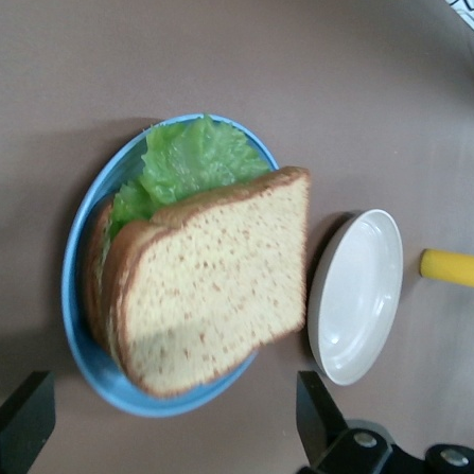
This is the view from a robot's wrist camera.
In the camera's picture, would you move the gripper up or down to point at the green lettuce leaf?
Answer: Up
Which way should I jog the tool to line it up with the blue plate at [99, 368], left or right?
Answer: Left
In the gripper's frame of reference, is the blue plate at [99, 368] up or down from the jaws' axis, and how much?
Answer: 0.032 m down
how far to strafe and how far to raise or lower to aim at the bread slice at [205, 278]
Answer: 0.011 m right, then 0.025 m up
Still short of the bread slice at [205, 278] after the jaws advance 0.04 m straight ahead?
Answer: Yes
